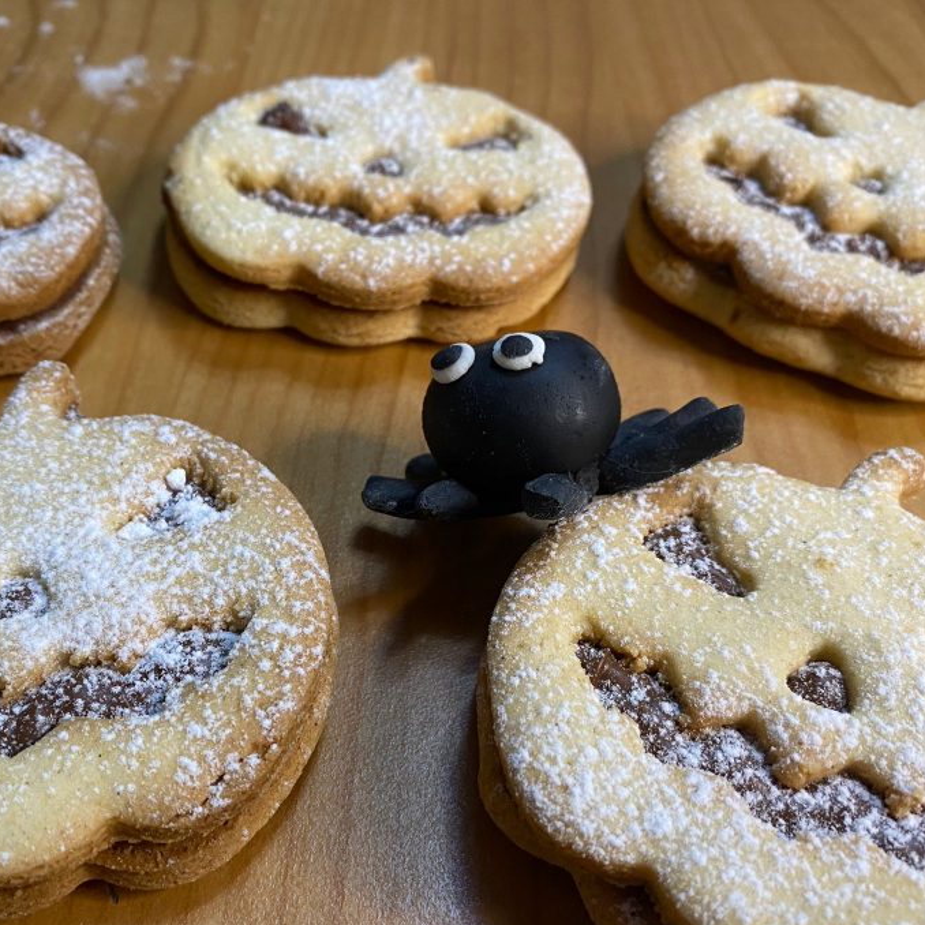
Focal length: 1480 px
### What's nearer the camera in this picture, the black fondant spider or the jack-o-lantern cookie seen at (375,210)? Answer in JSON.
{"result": "black fondant spider"}

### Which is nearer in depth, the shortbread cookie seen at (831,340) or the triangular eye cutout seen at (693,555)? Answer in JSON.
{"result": "triangular eye cutout"}

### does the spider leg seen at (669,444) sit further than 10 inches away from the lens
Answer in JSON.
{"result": false}

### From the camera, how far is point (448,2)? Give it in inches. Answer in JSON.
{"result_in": 12.0}

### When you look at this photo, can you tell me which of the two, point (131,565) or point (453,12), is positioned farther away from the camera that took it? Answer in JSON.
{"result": "point (453,12)"}

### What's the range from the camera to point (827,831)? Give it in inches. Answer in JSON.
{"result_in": 6.4}

